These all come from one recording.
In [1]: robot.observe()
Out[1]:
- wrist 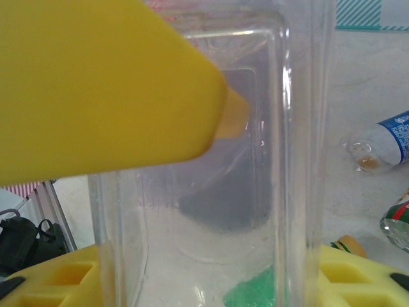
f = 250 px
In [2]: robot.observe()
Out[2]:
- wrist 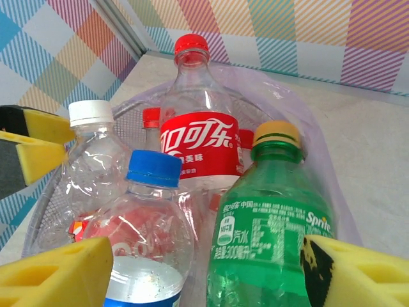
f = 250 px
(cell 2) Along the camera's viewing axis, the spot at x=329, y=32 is 42.4 cm out.
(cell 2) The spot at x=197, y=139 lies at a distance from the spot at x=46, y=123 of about 22.4 cm.
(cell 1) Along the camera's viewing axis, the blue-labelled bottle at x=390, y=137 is 29.7 cm out.
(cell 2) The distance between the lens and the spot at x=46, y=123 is 30.1 cm.
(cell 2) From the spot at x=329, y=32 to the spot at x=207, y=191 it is 40.3 cm.
